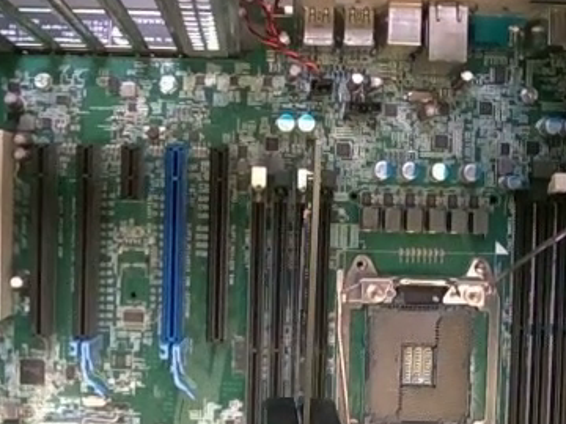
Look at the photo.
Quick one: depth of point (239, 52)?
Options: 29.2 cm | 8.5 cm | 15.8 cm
29.2 cm

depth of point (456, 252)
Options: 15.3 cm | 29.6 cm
29.6 cm

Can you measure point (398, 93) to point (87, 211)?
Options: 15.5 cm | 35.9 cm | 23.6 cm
15.5 cm

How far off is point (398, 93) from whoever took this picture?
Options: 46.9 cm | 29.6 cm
29.6 cm

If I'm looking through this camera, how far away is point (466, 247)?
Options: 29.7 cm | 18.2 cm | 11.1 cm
29.7 cm

